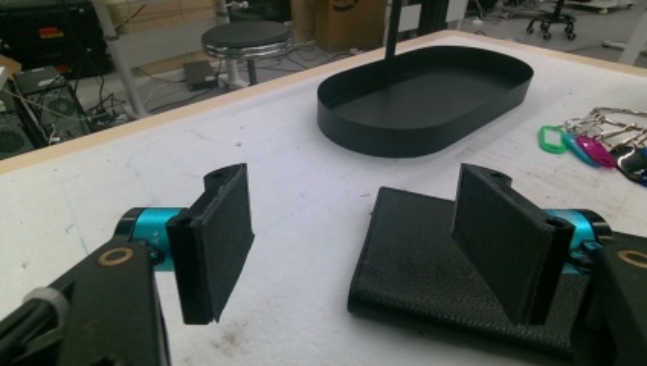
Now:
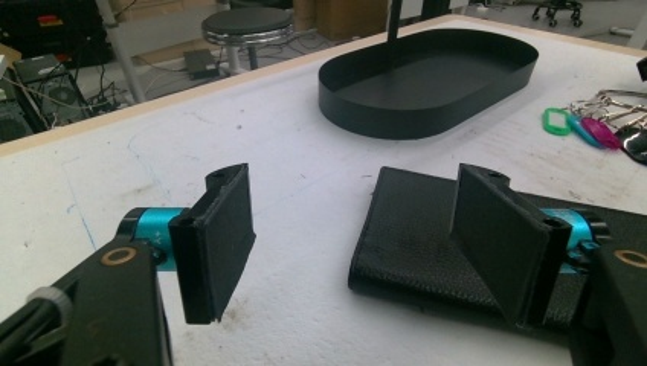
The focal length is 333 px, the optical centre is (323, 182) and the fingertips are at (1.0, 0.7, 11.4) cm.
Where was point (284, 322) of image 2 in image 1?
[283, 346]
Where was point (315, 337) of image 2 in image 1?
[314, 363]
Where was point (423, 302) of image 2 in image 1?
[422, 327]
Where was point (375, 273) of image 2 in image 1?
[374, 297]
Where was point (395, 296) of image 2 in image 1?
[395, 320]
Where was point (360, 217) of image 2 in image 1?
[359, 238]
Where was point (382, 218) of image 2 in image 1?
[380, 240]
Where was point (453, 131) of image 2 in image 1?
[451, 149]
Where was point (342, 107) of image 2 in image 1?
[340, 125]
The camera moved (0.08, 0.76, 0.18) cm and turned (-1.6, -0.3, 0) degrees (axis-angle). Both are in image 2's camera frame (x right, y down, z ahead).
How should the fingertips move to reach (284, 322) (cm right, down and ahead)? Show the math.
Match in image 1: (283, 346)
Lens distortion: small
Without the rotation = (283, 346) rotated by (1.6, 0.3, 0) degrees = (285, 335)
Disparity in y = 335 − 322 = 13 px
Pixels from centre = 335 − 182 = 153 px
Depth = (focal length × move down − pixels from centre × move ahead) / disparity = (333 × 0.76 − 153 × 0.18) / 13 = (253.08 − 27.54) / 13 = 225.54 / 13 = 17.3 cm
Right of the camera = (x − centre x) × depth / focal length = (284 − 323) × 17.3 / 333 = -2.0 cm
Down from the camera = (y − centre y) × depth / focal length = (322 − 182) × 17.3 / 333 = 7.3 cm
Offset = (right, down, depth) − fingertips = (-2.0, 7.3, 17.3) − (1.0, 0.7, 11.4) = (-3.0, 6.6, 5.9) cm
Between the fingers? no
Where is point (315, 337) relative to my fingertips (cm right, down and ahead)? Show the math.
Match in image 1: (314, 363)
Lens distortion: small
Without the rotation = (314, 363) rotated by (1.6, 0.3, 0) degrees = (316, 351)
Disparity in y = 351 − 337 = 14 px
Pixels from centre = 351 − 182 = 169 px
Depth = (focal length × move down − pixels from centre × move ahead) / disparity = (333 × 0.76 − 169 × 0.18) / 14 = (253.08 − 30.42) / 14 = 222.66 / 14 = 15.9 cm
Right of the camera = (x − centre x) × depth / focal length = (315 − 323) × 15.9 / 333 = -0.4 cm
Down from the camera = (y − centre y) × depth / focal length = (337 − 182) × 15.9 / 333 = 7.4 cm
Offset = (right, down, depth) − fingertips = (-0.4, 7.4, 15.9) − (1.0, 0.7, 11.4) = (-1.4, 6.7, 4.5) cm
Between the fingers? no
